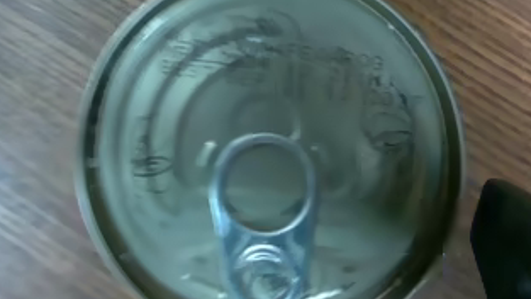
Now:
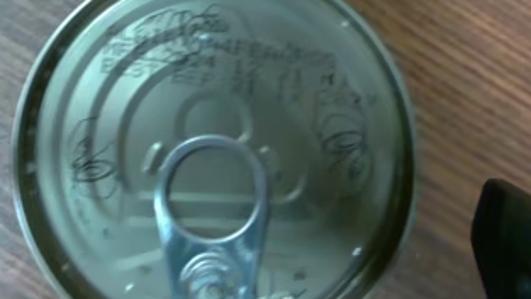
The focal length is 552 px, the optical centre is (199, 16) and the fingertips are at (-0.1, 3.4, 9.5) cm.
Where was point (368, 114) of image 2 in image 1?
[415, 115]
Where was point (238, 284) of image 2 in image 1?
[290, 275]
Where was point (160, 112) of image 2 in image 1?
[215, 111]
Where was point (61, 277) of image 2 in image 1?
[123, 266]
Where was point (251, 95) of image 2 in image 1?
[302, 96]
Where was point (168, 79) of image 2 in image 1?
[223, 80]
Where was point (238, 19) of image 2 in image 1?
[290, 24]
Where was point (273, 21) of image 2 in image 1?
[325, 26]
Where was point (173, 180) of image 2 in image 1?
[229, 176]
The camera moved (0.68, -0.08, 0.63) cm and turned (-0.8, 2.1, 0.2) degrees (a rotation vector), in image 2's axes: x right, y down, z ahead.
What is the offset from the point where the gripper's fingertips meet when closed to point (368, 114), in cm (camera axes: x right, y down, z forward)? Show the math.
Same point in image 1: (415, 115)
Lens distortion: small
Corrected for the turn = (415, 115) rotated by (0.8, -2.1, -0.2) degrees = (392, 105)
Parallax in x = 392 − 368 = 24 px
Pixels from centre = 392 − 199 = 193 px
Depth = (focal length × move right − pixels from centre × move ahead) / parallax = (552 × 0.68 − 193 × 0.63) / 24 = (375.36 − 121.59) / 24 = 253.77 / 24 = 10.6 cm
Right of the camera = (x − centre x) × depth / focal length = (368 − 199) × 10.6 / 552 = 3.2 cm
Down from the camera = (y − centre y) × depth / focal length = (114 − 16) × 10.6 / 552 = 1.9 cm
Offset = (right, down, depth) − fingertips = (3.2, 1.9, 10.6) − (-0.1, 3.4, 9.5) = (3.3, -1.5, 1.1) cm
Between the fingers? no
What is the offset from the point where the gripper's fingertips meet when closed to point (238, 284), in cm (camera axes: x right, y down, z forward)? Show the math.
Same point in image 1: (290, 275)
Lens distortion: small
Corrected for the turn = (290, 275) rotated by (0.8, -2.1, -0.2) degrees = (270, 264)
Parallax in x = 270 − 238 = 32 px
Pixels from centre = 270 − 199 = 71 px
Depth = (focal length × move right − pixels from centre × move ahead) / parallax = (552 × 0.68 − 71 × 0.63) / 32 = (375.36 − 44.73) / 32 = 330.63 / 32 = 10.3 cm
Right of the camera = (x − centre x) × depth / focal length = (238 − 199) × 10.3 / 552 = 0.7 cm
Down from the camera = (y − centre y) × depth / focal length = (284 − 16) × 10.3 / 552 = 5.0 cm
Offset = (right, down, depth) − fingertips = (0.7, 5.0, 10.3) − (-0.1, 3.4, 9.5) = (0.8, 1.6, 0.8) cm
Between the fingers? no
